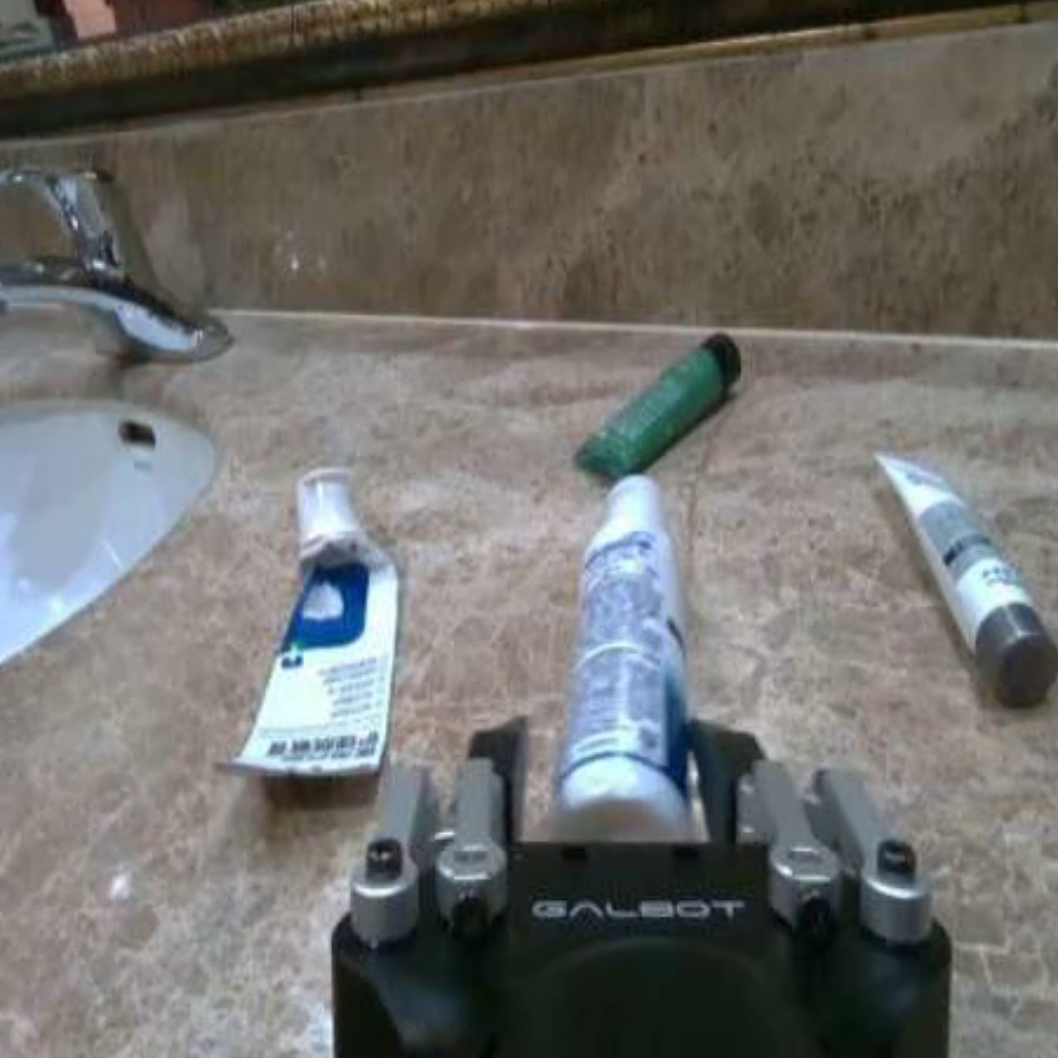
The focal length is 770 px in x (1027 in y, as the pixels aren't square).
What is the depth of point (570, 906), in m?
0.125
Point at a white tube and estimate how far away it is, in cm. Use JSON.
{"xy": [1007, 640], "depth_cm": 23.8}
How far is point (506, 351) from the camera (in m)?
0.528
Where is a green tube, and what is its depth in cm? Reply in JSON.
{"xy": [694, 386], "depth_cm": 40.4}
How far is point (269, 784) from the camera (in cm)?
26.6
